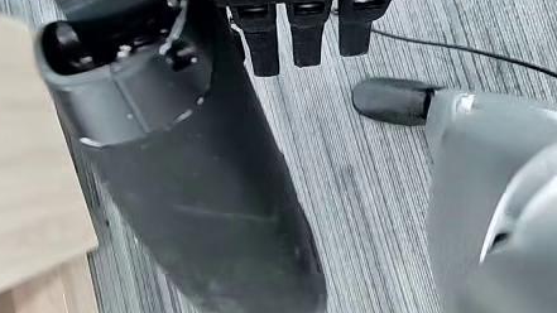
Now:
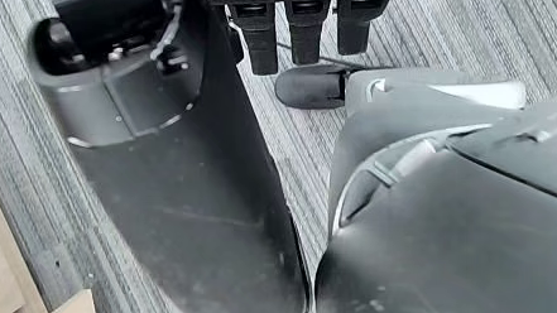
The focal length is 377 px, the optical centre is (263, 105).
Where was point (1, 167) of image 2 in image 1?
hidden
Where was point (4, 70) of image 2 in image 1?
hidden
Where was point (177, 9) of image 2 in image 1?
on the gripper
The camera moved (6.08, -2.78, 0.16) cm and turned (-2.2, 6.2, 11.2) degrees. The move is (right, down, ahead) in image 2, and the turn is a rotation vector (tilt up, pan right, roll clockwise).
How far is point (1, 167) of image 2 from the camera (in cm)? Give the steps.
In image 1: hidden, so can't triangulate
Depth by eye ~ 66.3 cm
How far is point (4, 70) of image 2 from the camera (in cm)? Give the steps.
In image 1: hidden, so can't triangulate
Depth by eye ~ 66.0 cm
